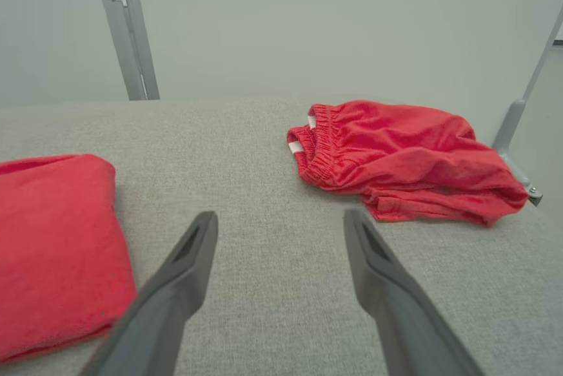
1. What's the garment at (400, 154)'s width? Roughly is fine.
18 cm.
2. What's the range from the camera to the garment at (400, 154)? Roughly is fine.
25 cm.
